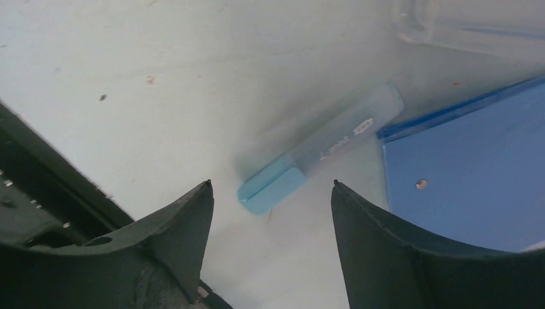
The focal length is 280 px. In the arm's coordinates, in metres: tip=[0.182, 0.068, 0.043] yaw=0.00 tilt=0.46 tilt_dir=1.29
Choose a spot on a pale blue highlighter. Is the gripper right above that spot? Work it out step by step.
Pale blue highlighter: at (279, 179)
Spot straight below the gripper: (264, 157)
Error right in the picture ≈ 0.008 m
Error up in the picture ≈ -0.009 m
Picture right, in the arm's axes = (cos(yaw), sin(yaw)) = (cos(0.00), sin(0.00)) = (1.000, 0.000)
Picture up, in the arm's axes = (-sin(yaw), cos(yaw)) = (0.000, 1.000)
Move = error right × picture right + error up × picture up = 0.008 × (1.000, 0.000) + (-0.009) × (0.000, 1.000) = (0.008, -0.009) m
New position = tip + move = (0.182, 0.068) + (0.008, -0.009) = (0.190, 0.059) m
Length of the move = √(0.008² + (-0.009)²) = 0.012 m
Lined up (within 0.02 m)? 0.012 < 0.02, so yes
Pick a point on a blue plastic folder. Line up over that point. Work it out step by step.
Blue plastic folder: at (464, 154)
Spot straight below the gripper: (264, 157)
Error right in the picture ≈ 0.130 m
Error up in the picture ≈ 0.002 m
Picture right, in the arm's axes = (cos(yaw), sin(yaw)) = (cos(0.00), sin(0.00)) = (1.000, 0.000)
Picture up, in the arm's axes = (-sin(yaw), cos(yaw)) = (0.000, 1.000)
Move = error right × picture right + error up × picture up = 0.130 × (1.000, 0.000) + 0.002 × (0.000, 1.000) = (0.130, 0.002) m
New position = tip + move = (0.182, 0.068) + (0.130, 0.002) = (0.312, 0.070) m
Length of the move = √(0.130² + 0.002²) = 0.130 m
Lined up to begin with (within 0.02 m)? 0.130 ≥ 0.02, so no
